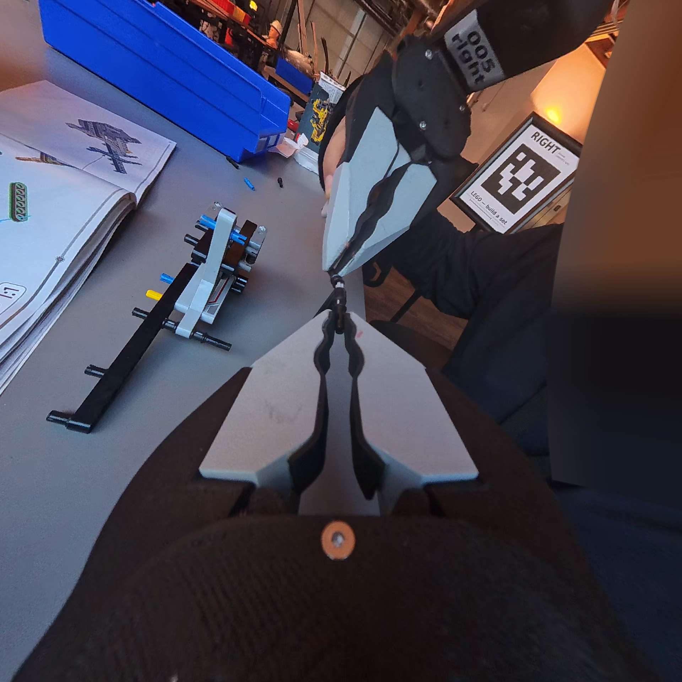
From where the picture was taken, the grey table at pixel (92, 480) is about 119 mm away.
From where the picture was taken, the loose blue pin at pixel (249, 183) is about 411 mm away.
From where the picture was taken, the open instruction booklet at pixel (55, 221) is about 173 mm away.
From where the picture was taken, the blue bin at pixel (166, 74) is about 381 mm away.
